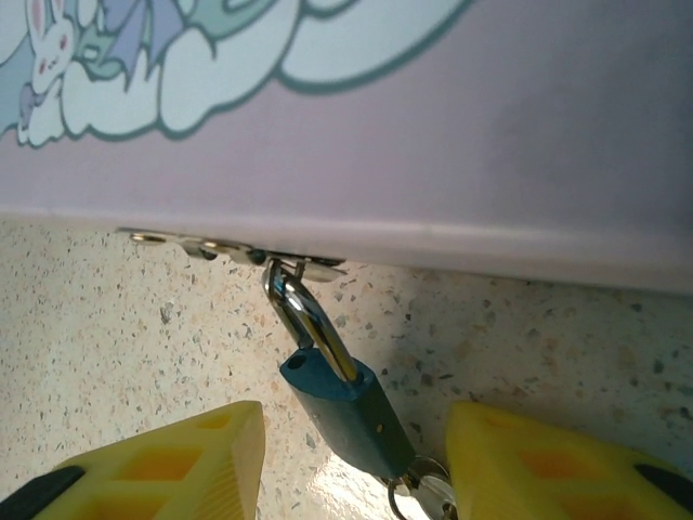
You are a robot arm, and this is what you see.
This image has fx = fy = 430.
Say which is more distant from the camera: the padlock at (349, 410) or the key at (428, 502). The key.
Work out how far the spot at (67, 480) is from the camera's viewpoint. ~6.1 cm.
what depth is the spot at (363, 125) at ~2.8 cm.
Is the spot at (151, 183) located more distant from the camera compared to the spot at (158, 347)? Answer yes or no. No.
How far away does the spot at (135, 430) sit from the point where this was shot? ~16.8 cm.
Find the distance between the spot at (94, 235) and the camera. ~20.7 cm.
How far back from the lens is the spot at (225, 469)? ~6.8 cm.
